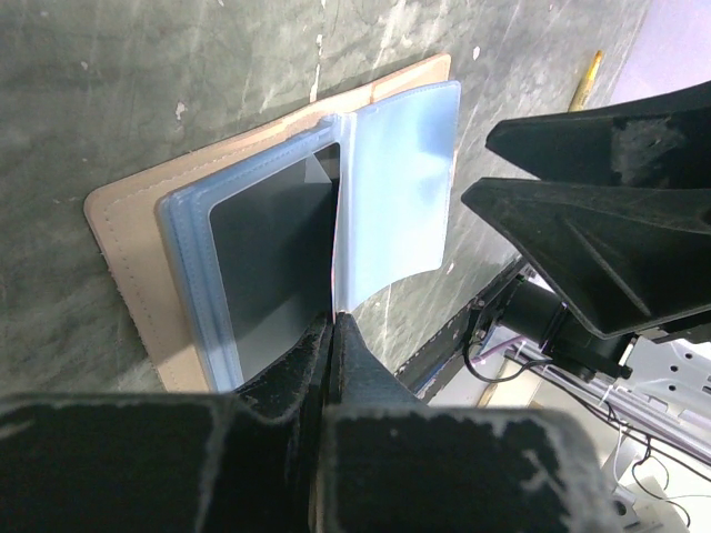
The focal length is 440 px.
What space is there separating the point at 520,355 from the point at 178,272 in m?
0.82

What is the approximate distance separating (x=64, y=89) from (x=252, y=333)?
9.4cm

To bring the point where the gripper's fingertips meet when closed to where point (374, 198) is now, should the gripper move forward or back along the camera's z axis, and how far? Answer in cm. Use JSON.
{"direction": "forward", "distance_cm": 3.1}

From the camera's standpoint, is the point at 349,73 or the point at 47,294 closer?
the point at 47,294

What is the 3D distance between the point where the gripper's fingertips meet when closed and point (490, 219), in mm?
70

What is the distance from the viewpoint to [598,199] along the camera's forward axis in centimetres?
14.6

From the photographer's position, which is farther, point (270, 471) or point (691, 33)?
point (691, 33)

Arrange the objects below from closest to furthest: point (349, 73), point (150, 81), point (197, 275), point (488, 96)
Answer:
point (150, 81), point (197, 275), point (349, 73), point (488, 96)

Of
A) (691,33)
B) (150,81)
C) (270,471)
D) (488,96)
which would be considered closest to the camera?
(270,471)

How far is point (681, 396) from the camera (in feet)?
1.30

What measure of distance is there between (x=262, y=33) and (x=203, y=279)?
69 mm

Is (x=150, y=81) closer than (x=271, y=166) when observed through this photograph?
Yes

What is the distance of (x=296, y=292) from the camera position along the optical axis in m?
0.17

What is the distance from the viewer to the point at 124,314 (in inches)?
4.65

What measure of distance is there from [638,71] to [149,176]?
720 mm

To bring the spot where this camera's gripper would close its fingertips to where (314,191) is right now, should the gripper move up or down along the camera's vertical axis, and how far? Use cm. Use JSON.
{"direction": "up", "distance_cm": 4.6}

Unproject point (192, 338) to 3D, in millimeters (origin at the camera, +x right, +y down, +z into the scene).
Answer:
(-51, 22, 138)

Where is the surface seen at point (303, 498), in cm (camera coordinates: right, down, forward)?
(-0.7, 3.4, 6.3)

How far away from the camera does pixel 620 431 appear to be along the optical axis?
0.76m

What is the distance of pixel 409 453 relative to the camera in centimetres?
3.1

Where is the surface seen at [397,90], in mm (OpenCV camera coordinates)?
(17, -70, 171)

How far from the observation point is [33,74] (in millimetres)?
80

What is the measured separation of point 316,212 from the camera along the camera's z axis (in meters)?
0.15

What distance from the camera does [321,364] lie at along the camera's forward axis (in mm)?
97

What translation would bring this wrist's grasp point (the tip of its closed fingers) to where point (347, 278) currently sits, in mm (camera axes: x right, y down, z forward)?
(-4, -15, 41)

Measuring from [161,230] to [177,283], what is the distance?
0.060 ft

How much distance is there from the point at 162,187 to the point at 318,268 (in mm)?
73
